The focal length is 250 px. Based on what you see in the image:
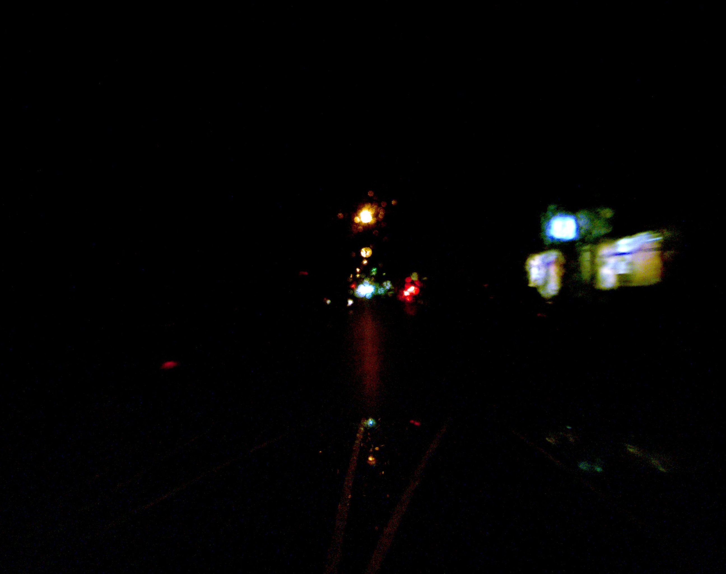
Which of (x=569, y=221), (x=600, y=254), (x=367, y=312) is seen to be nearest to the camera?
(x=600, y=254)

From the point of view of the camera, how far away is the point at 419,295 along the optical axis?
66.3 feet

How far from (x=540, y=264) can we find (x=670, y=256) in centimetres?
531

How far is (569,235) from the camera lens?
9718mm

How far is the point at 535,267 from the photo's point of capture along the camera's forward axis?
12249 millimetres

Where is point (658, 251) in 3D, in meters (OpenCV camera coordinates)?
(8.20, -1.07, 7.12)

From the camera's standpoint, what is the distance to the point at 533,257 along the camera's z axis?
39.5ft

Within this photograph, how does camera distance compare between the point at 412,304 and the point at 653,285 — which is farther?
the point at 412,304

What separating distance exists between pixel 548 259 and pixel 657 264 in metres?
4.12

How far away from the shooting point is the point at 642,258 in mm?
7669

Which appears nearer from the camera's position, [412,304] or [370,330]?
[370,330]

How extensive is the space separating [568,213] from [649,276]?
11.6ft

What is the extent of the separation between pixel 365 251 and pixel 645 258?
147 feet

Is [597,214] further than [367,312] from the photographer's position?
No

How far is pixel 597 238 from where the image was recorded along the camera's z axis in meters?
8.64

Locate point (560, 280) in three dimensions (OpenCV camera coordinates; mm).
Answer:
(8140, -368, 10568)

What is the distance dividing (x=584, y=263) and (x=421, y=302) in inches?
428

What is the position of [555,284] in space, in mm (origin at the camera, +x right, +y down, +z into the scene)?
(8891, -268, 11884)

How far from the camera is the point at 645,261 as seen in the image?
7978 millimetres

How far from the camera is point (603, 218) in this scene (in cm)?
863

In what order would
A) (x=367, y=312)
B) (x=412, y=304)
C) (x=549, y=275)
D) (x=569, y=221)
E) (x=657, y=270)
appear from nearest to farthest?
(x=657, y=270) < (x=569, y=221) < (x=549, y=275) < (x=367, y=312) < (x=412, y=304)

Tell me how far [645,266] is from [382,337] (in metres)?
8.54

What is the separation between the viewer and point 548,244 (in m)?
11.3
